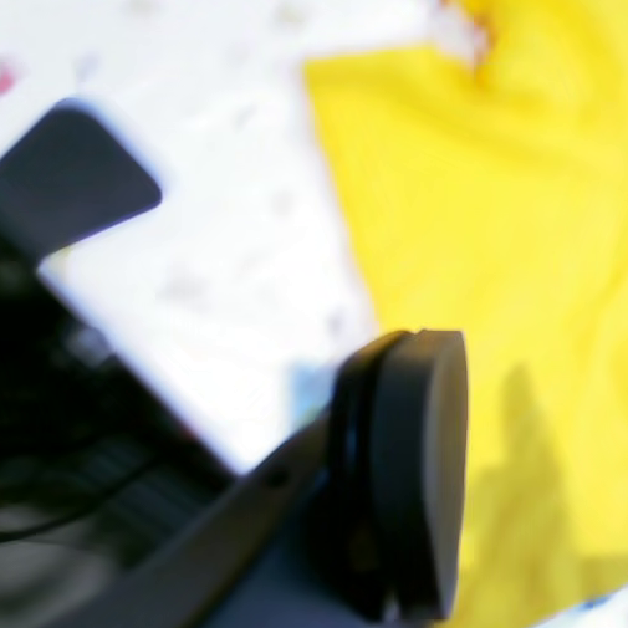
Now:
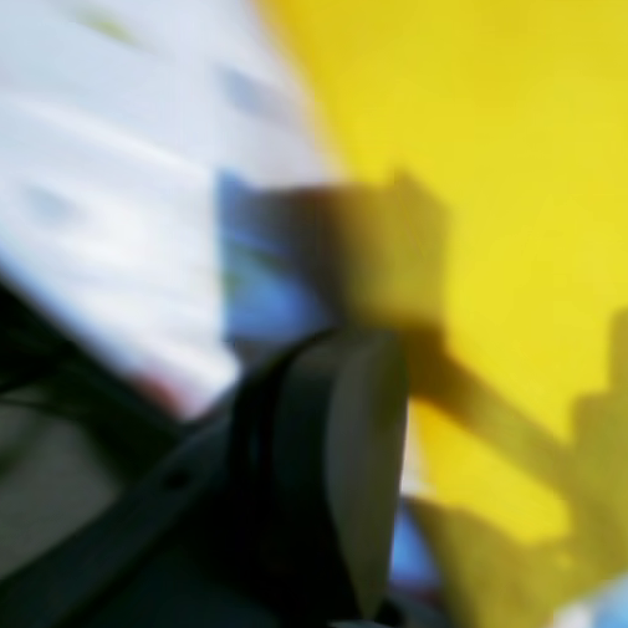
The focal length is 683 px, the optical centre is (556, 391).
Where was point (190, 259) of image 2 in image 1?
[272, 413]
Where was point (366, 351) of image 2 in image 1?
on the gripper
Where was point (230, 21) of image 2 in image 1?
[300, 285]
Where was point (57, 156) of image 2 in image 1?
[205, 361]
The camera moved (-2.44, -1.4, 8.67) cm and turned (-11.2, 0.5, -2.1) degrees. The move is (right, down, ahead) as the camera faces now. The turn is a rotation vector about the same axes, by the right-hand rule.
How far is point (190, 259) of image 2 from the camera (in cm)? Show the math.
In image 1: (272, 413)
Lens distortion: small
With the camera's turn undone = (272, 413) rotated by (11.2, -0.5, 2.1) degrees = (263, 268)
Shift in x = 263 - 190 = 73 px
Pixels from centre = 263 - 556 = -293 px
Depth = (focal length * move right - pixels from centre * move ahead) / shift = (683 * (-2.44) - (-293) * 8.67) / 73 = (-1666.52 - (-2540.31)) / 73 = 873.79 / 73 = 12.0 cm
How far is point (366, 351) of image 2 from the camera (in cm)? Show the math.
In image 1: it moves with the camera, so can't triangulate
Estimated depth ≈ 9.2 cm
